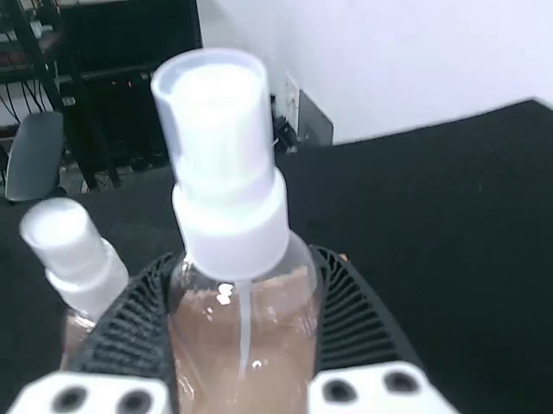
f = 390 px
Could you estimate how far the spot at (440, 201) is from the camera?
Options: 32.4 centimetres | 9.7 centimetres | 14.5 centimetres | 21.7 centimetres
32.4 centimetres
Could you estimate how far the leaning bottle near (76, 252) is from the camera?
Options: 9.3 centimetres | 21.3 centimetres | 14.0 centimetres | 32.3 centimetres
14.0 centimetres
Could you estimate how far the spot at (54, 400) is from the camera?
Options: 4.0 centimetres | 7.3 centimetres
7.3 centimetres
